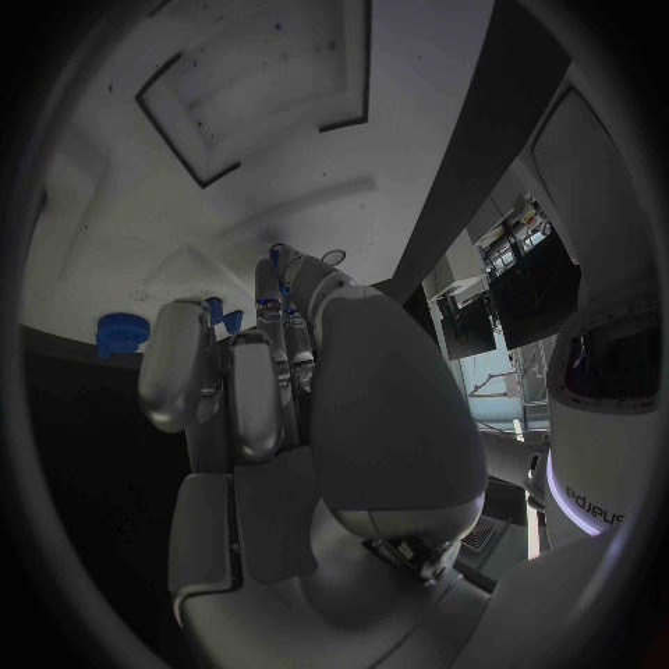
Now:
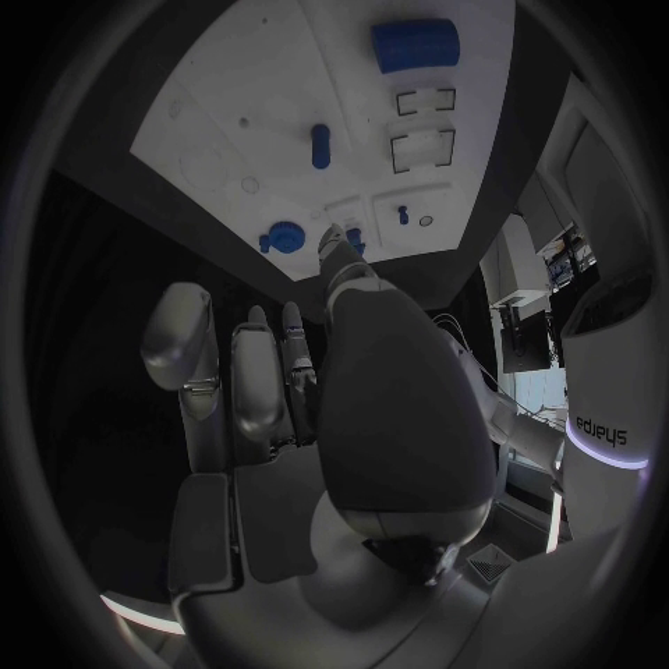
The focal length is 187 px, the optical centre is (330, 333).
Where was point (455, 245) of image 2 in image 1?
[389, 275]
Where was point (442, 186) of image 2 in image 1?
[356, 186]
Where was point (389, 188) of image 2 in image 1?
[237, 218]
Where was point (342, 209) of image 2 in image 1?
[168, 281]
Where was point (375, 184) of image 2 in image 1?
[203, 219]
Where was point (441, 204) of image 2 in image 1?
[357, 223]
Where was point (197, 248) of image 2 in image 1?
[50, 355]
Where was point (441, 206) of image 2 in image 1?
[358, 227]
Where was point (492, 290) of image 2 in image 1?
[428, 285]
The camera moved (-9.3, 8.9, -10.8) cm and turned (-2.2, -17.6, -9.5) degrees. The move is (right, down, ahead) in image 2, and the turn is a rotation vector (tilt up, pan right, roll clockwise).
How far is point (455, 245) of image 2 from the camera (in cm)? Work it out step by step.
Match in image 1: (389, 275)
Lens distortion: too large to triangulate
Depth by eye ≈ 31.4 cm
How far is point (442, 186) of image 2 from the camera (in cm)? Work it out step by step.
Match in image 1: (356, 186)
Lens distortion: too large to triangulate
Depth by eye ≈ 19.5 cm
